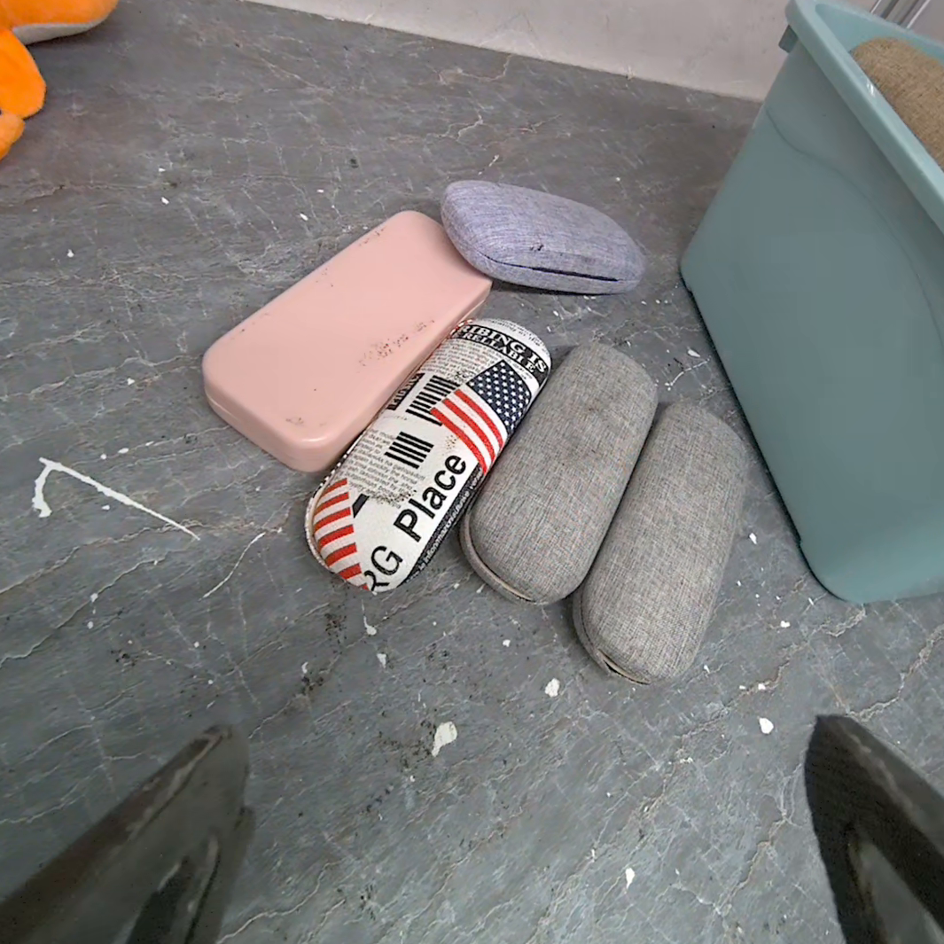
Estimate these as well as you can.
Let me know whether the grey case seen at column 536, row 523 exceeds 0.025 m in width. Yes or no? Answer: yes
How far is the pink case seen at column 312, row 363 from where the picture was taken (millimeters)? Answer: Its depth is about 277 mm.
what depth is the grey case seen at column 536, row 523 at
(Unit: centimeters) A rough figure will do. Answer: 27 cm.
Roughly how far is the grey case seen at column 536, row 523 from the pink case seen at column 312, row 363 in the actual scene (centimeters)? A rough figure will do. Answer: Best guess: 12 cm.
